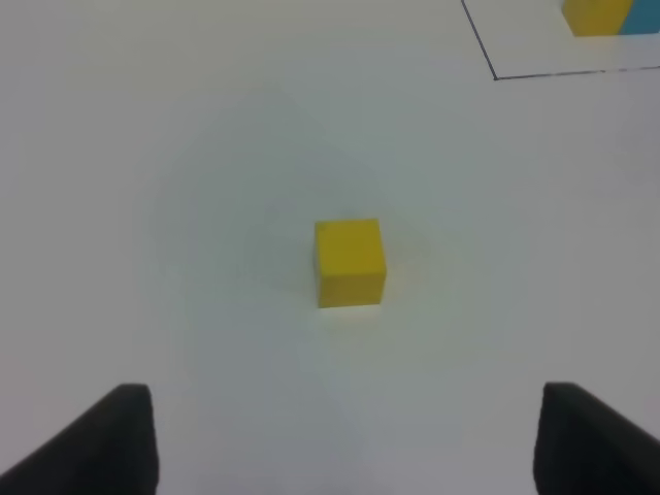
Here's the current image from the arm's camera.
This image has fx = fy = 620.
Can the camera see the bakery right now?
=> no
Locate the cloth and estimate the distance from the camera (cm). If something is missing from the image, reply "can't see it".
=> can't see it
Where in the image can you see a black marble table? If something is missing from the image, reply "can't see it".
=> can't see it
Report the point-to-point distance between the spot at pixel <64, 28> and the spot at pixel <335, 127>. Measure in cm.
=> 24.4 cm
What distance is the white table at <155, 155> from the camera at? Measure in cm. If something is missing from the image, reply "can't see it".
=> 44.6 cm
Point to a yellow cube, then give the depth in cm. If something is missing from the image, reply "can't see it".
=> <350, 263>, 36.2 cm
